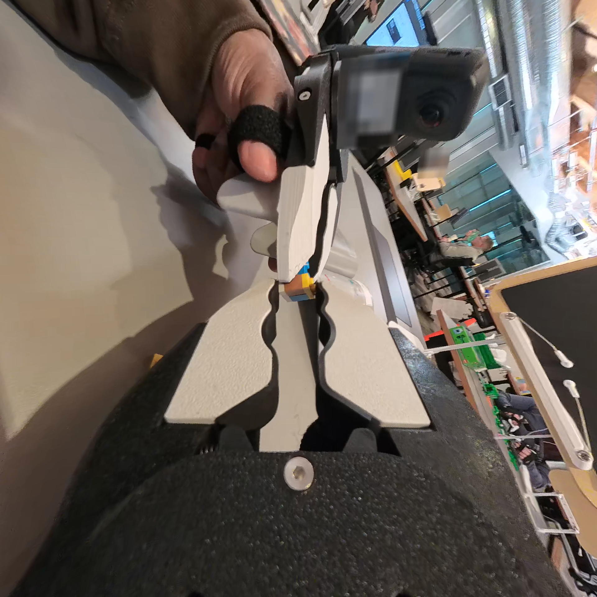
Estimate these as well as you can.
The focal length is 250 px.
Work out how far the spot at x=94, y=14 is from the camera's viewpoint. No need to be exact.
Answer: 159 millimeters
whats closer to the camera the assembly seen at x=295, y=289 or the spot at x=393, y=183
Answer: The assembly seen at x=295, y=289
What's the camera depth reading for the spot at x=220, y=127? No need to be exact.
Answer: 176 millimeters
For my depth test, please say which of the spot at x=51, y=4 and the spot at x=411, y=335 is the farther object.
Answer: The spot at x=411, y=335
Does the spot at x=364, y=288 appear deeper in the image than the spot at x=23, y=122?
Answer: Yes
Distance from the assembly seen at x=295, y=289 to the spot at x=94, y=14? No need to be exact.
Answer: 219 millimeters
